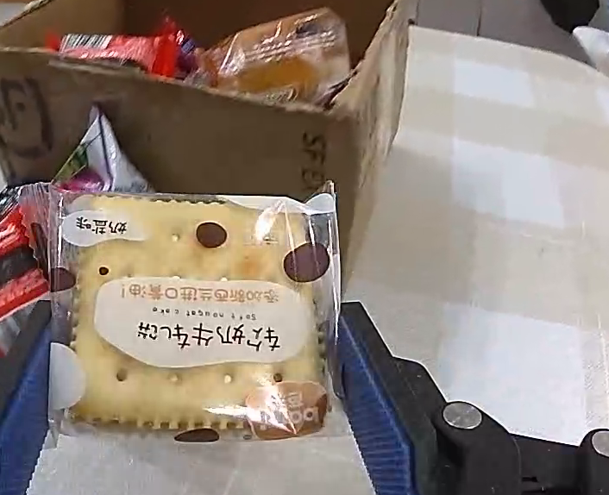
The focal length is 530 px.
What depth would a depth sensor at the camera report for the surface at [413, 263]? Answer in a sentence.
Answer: The range from the camera to the surface at [413, 263] is 11.4 inches.
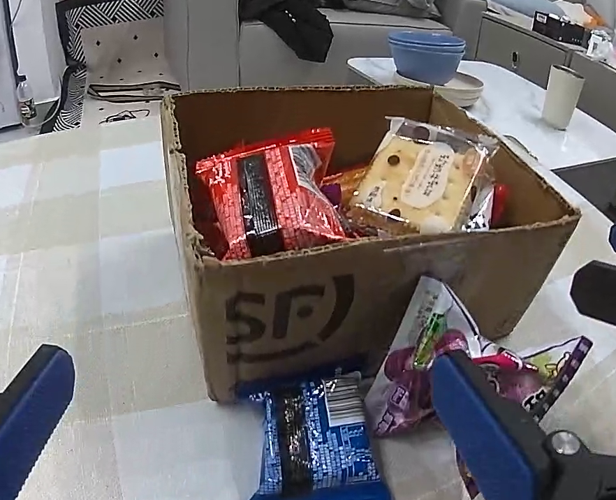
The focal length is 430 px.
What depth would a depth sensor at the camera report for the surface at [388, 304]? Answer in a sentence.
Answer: The range from the camera to the surface at [388, 304] is 9.0 inches.
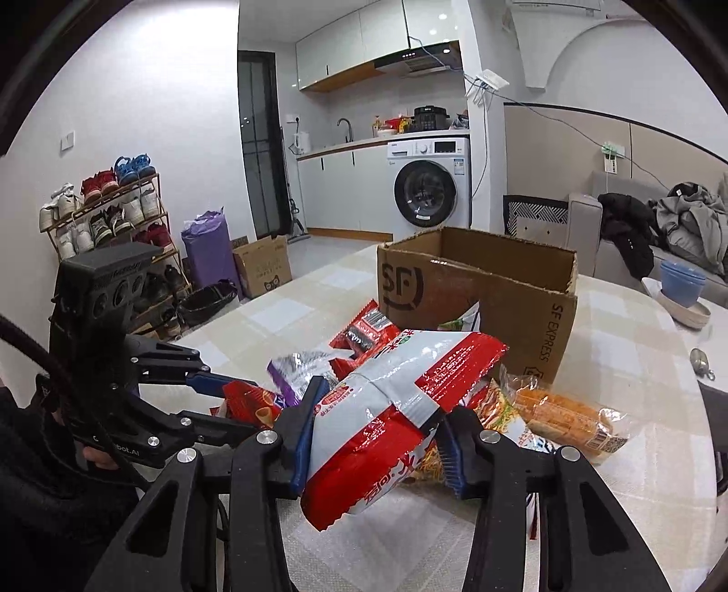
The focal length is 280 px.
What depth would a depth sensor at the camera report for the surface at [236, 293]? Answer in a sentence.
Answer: The range from the camera to the surface at [236, 293] is 39.9 inches.
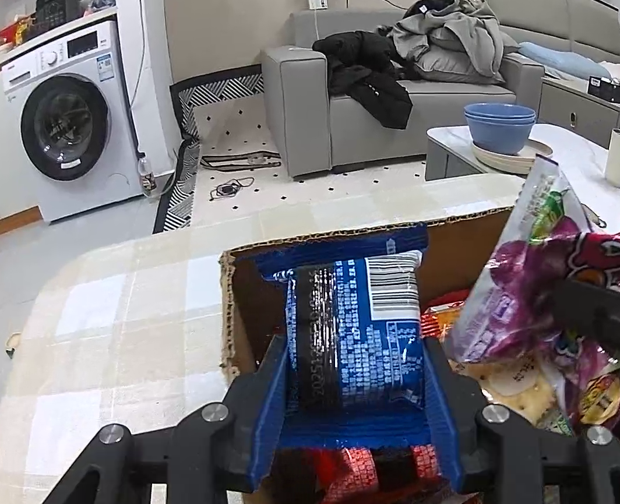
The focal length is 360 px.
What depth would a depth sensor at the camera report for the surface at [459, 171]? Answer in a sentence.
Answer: The range from the camera to the surface at [459, 171] is 39.3 inches.
